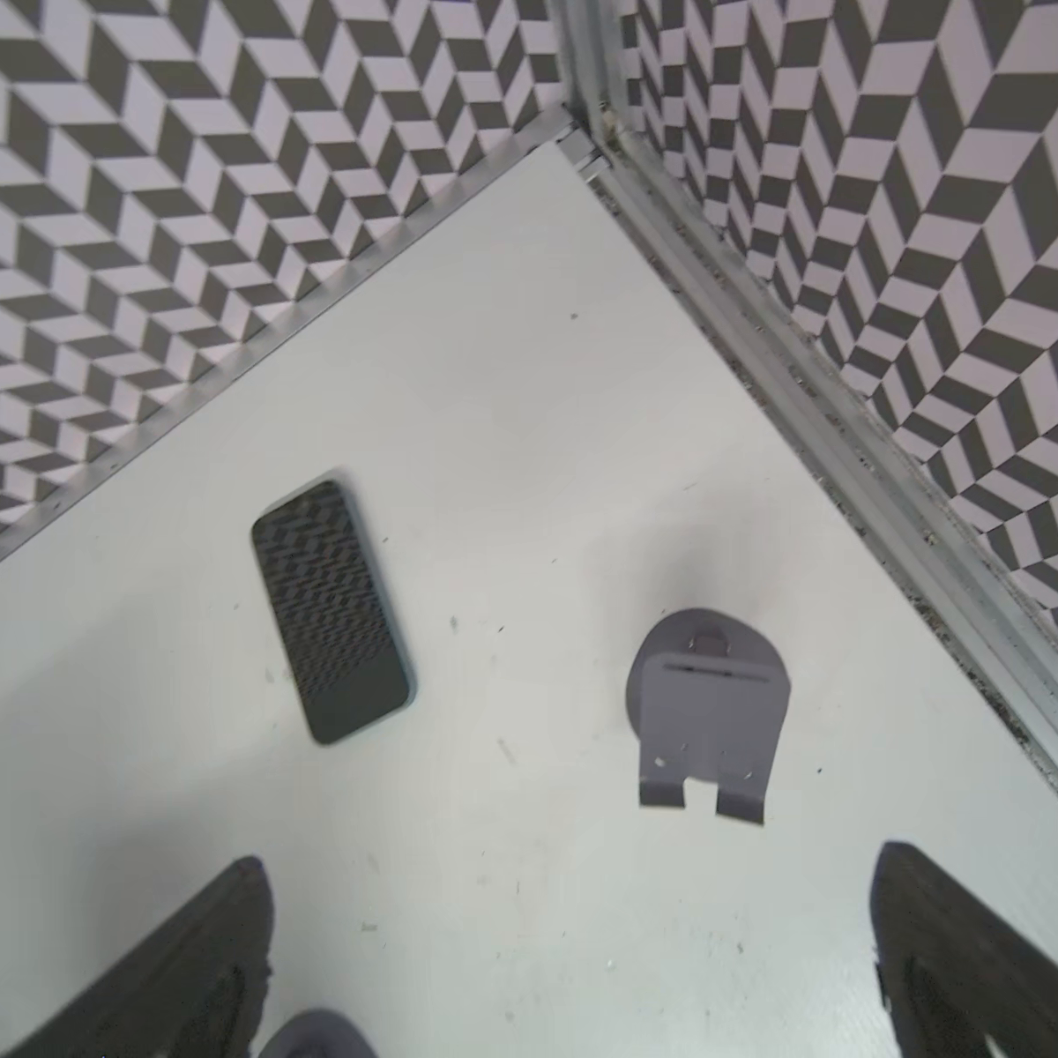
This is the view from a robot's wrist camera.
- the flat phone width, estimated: 2.8in
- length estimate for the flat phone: 5.6in
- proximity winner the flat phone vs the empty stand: The empty stand
